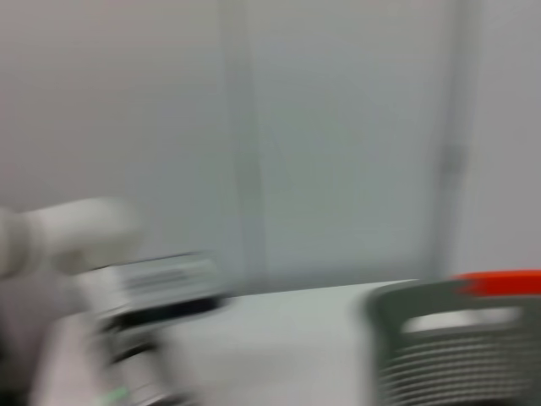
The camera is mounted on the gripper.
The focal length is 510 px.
distance from camera to point (x=200, y=58) (centimeters) = 61.4
point (x=200, y=58) / point (x=204, y=388) distance (centimeters) = 39.3
nearer the camera, point (x=111, y=131) or point (x=278, y=203) = point (x=111, y=131)
nearer the camera, point (x=204, y=388) or point (x=322, y=270) = point (x=204, y=388)
point (x=510, y=59) depth value (centimeters) = 63.0
estimated 3D distance, point (x=322, y=270) to point (x=231, y=87) (centimeters) = 32.5
point (x=231, y=87) observed depth (centimeters) = 64.0
